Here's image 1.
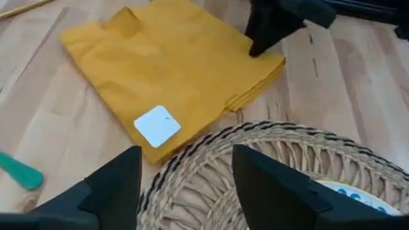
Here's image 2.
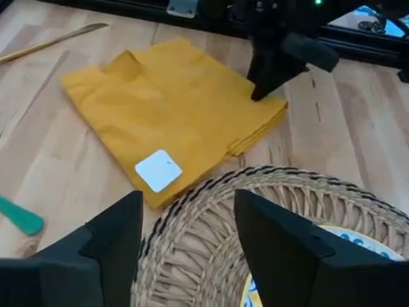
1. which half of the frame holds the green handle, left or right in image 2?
Left.
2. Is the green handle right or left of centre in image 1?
Left.
